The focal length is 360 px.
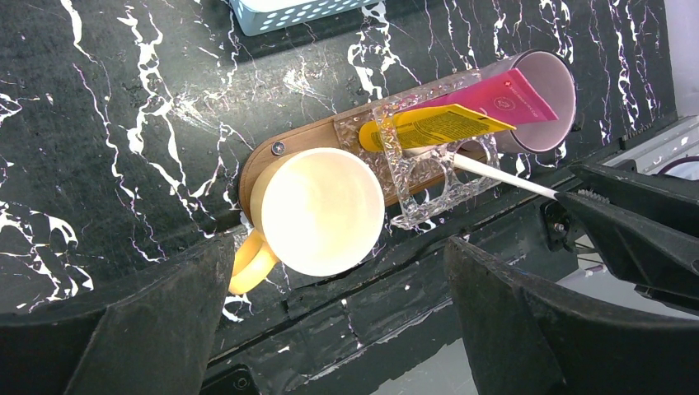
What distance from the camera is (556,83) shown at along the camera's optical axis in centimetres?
32.3

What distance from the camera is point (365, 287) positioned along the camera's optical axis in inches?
15.37

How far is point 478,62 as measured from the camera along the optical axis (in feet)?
1.364

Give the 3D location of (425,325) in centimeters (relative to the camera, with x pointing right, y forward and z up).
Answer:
(9.7, 41.9, -14.7)

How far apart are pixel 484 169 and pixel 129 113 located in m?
0.293

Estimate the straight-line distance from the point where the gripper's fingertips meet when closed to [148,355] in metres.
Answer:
0.081

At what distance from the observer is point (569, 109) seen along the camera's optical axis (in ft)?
1.053

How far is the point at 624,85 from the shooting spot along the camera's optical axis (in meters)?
0.519

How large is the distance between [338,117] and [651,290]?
10.42 inches

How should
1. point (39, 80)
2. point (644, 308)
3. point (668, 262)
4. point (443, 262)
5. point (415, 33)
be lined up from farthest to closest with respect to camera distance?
point (644, 308)
point (443, 262)
point (415, 33)
point (39, 80)
point (668, 262)

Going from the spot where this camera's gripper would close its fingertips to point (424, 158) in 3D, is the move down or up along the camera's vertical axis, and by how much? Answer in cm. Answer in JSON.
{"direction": "up", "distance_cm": 5.0}

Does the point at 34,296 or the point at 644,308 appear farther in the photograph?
the point at 644,308

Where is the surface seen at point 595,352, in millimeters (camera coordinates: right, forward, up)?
(44, 61, -27)

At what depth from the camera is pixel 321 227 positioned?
0.242 m

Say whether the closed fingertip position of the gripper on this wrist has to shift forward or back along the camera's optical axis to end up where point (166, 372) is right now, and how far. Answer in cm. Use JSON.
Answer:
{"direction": "back", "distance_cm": 5.6}

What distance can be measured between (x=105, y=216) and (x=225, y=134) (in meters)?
0.119

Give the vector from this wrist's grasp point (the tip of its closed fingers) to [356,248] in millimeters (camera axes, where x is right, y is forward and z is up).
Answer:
(11, 87, -14)

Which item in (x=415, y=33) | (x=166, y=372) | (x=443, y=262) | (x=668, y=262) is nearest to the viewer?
(x=166, y=372)

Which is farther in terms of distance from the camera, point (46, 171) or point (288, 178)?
point (46, 171)

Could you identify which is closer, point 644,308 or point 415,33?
point 415,33

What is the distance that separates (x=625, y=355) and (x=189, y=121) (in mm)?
320

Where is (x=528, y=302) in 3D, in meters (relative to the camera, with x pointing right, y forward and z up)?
(0.044, 0.083, -0.024)

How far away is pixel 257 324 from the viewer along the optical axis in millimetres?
349

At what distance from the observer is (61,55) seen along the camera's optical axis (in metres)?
0.268

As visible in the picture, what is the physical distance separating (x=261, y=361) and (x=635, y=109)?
631 mm

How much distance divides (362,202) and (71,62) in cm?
24.8

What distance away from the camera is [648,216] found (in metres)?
0.229
